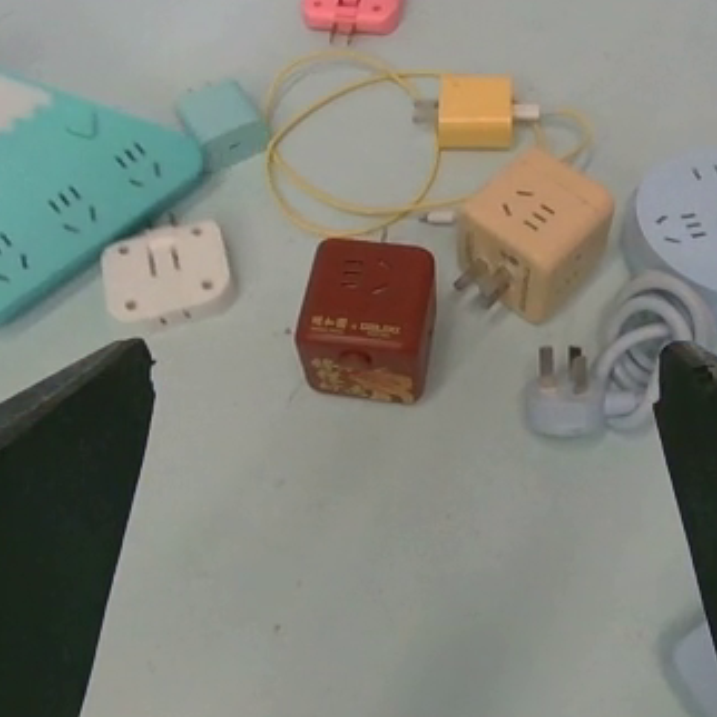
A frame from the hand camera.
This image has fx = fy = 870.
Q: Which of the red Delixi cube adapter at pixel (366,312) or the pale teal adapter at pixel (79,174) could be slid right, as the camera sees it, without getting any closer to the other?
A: The red Delixi cube adapter
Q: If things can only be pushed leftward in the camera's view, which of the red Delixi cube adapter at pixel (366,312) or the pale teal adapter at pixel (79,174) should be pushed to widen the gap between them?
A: The pale teal adapter
